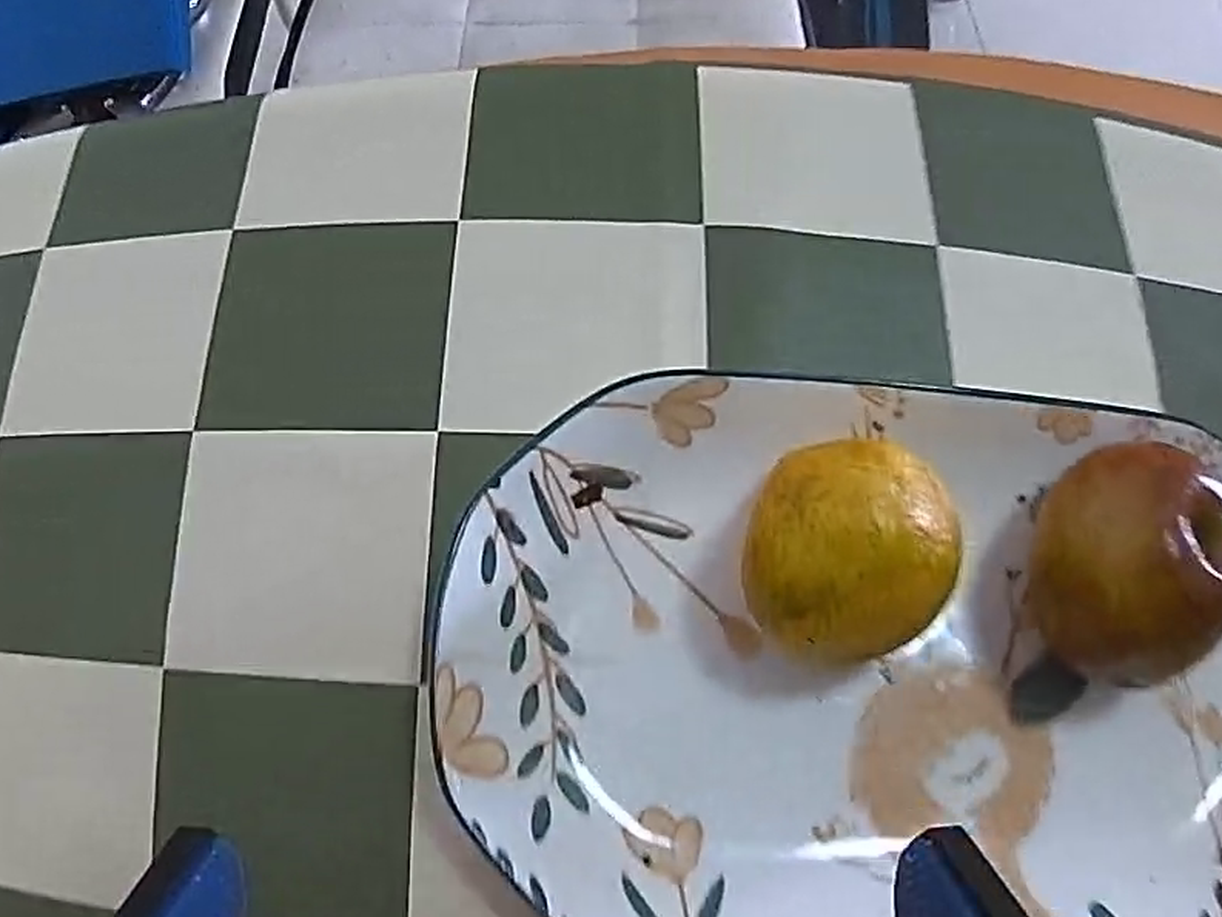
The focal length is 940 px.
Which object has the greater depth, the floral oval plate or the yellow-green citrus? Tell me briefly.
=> The more distant is the floral oval plate.
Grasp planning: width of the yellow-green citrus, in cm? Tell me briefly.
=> I'd put it at 6 centimetres.
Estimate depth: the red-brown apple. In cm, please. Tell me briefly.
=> It's 20 centimetres away.
